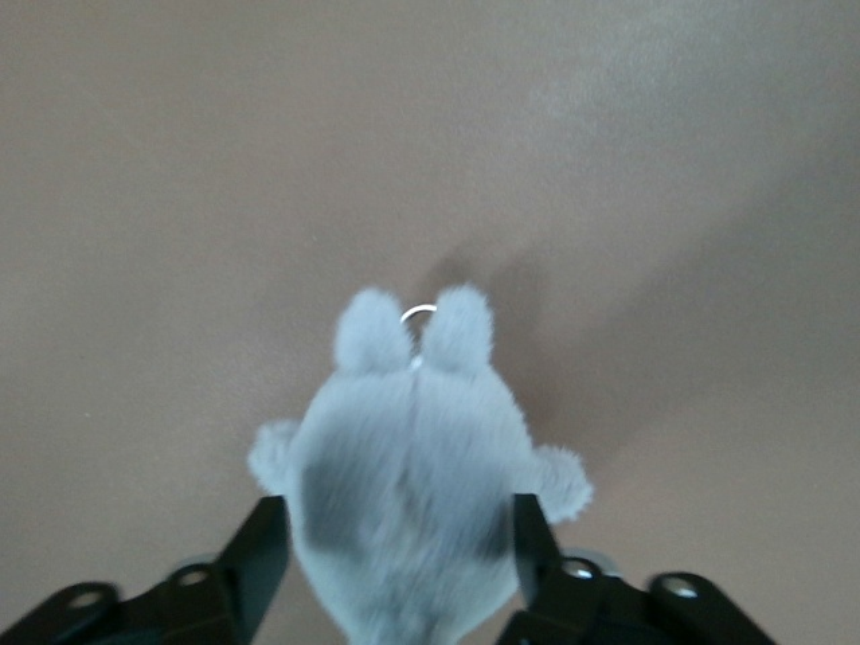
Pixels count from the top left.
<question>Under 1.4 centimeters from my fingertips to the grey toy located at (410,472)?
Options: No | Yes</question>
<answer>No</answer>
